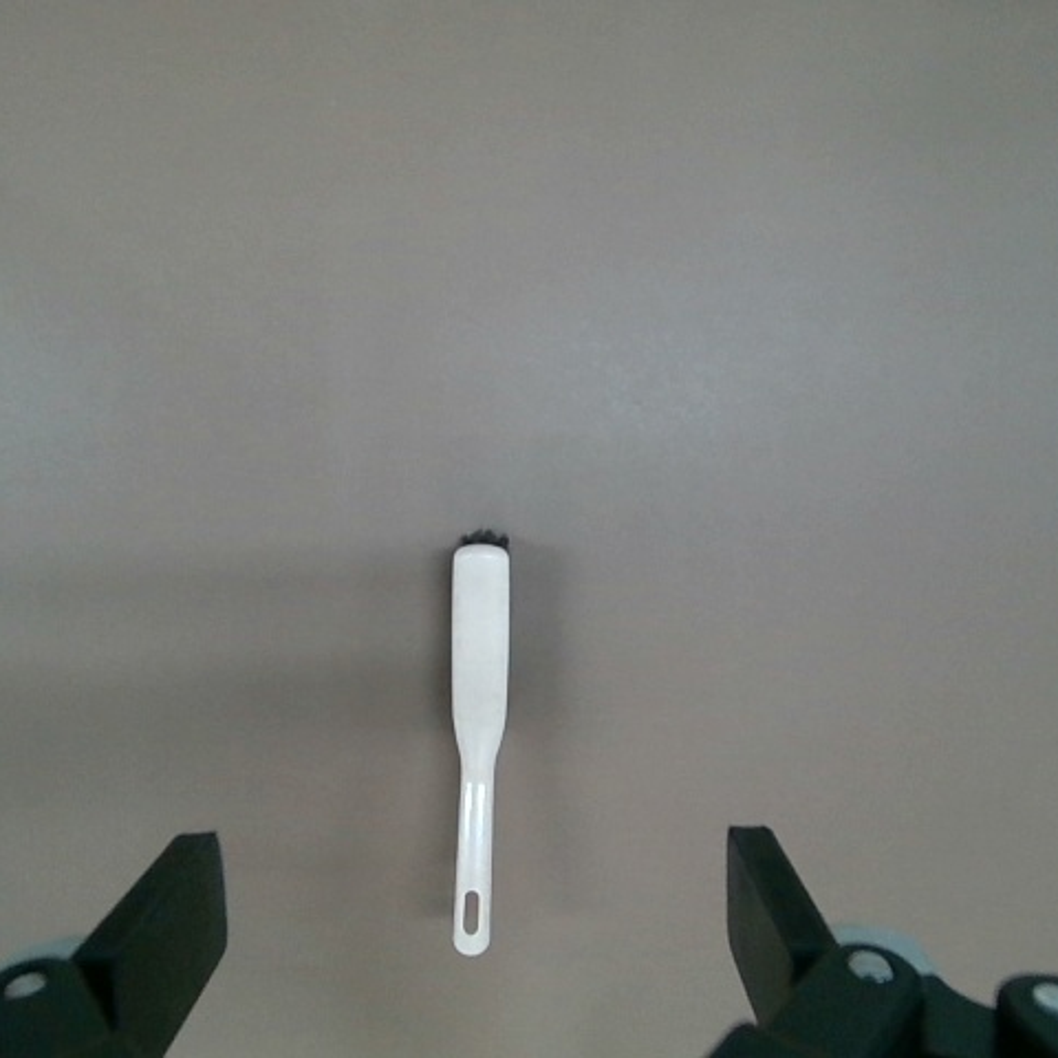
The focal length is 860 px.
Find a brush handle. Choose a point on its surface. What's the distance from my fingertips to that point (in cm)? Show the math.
Where the fingertips would meet: at (476, 843), depth ≈ 16.4 cm
Brush handle: at (474, 799), depth ≈ 58.3 cm
Forward = object depth - fingertip depth = 58.3 - 16.4 = 41.9 cm
Right of the fingertips ≈ -2.8 cm
Down from the fingertips ≈ 12.3 cm
Total distance = √(forward² + right² + down²) = √(41.9² + (-2.8)² + 12.3²) = 43.8 cm
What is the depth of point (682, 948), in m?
0.66
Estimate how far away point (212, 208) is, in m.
0.61
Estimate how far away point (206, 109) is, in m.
0.60
